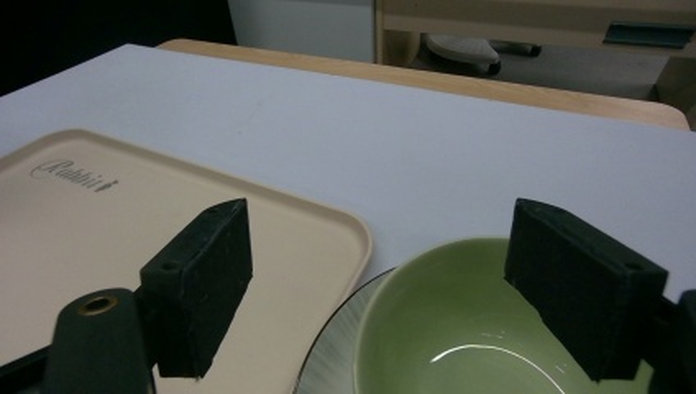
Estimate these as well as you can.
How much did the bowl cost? Can't tell from the photo.
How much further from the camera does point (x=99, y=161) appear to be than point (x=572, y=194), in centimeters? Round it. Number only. 7
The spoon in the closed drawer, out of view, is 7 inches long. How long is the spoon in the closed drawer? 7 inches
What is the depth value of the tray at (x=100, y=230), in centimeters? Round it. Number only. 28
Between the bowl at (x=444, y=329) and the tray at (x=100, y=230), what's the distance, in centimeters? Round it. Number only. 26
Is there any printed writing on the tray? Yes, there is.
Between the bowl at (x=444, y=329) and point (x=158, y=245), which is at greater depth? point (x=158, y=245)
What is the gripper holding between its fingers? Nothing; it's open.
